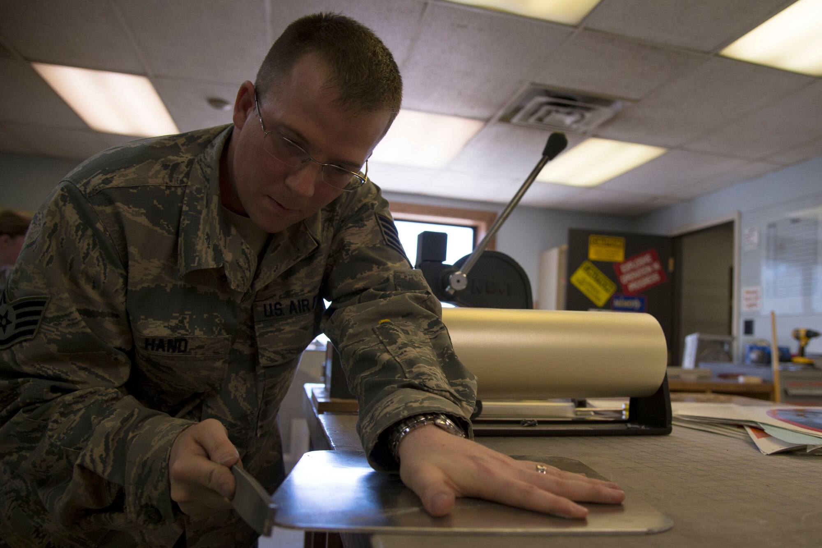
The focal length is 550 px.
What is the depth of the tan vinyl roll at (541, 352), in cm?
85.3
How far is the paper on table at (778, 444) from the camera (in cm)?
76.8
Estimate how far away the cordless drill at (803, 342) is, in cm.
322.3
